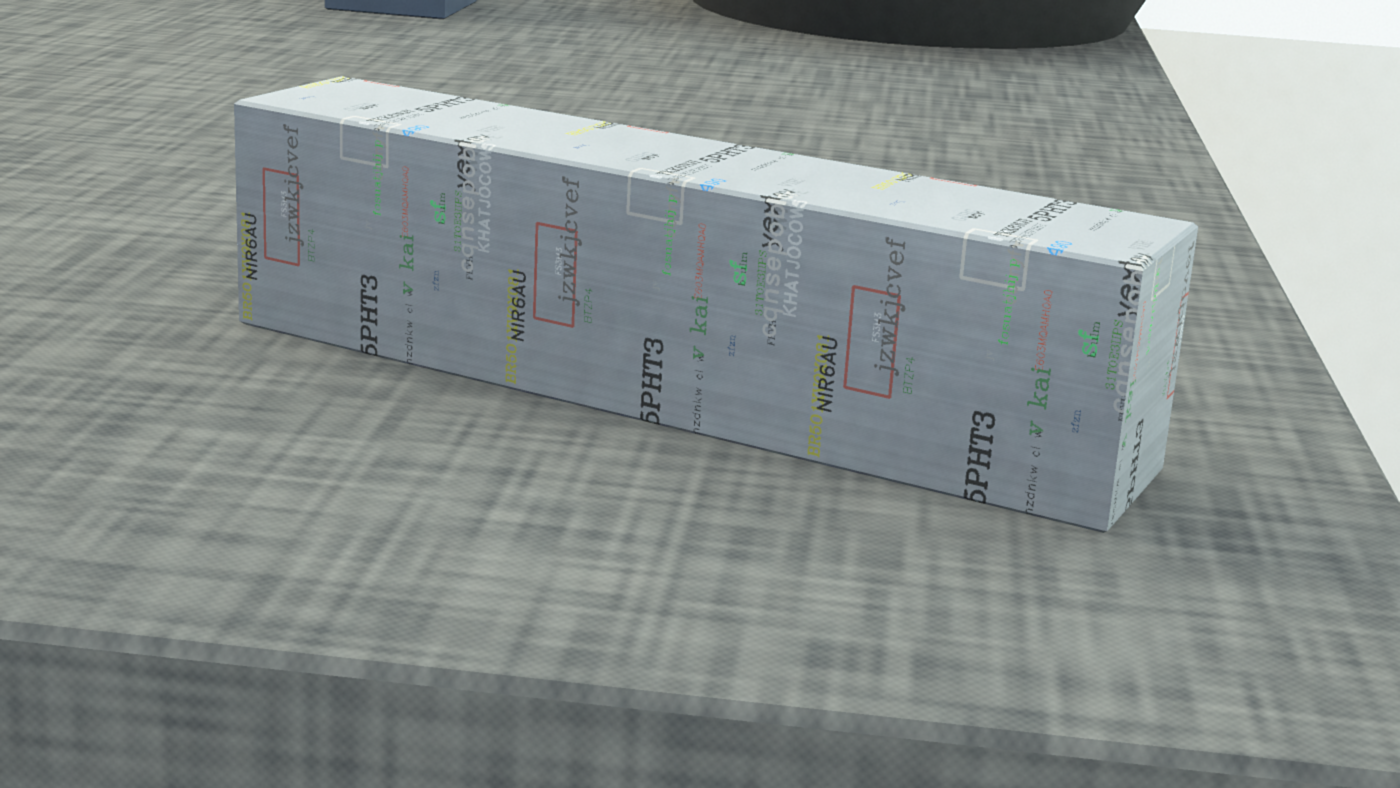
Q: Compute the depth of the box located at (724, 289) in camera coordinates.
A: 36.2 centimeters
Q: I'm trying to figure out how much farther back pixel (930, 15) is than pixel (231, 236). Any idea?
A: 29.9 centimeters
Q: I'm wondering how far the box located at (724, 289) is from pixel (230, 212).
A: 18.9 centimeters
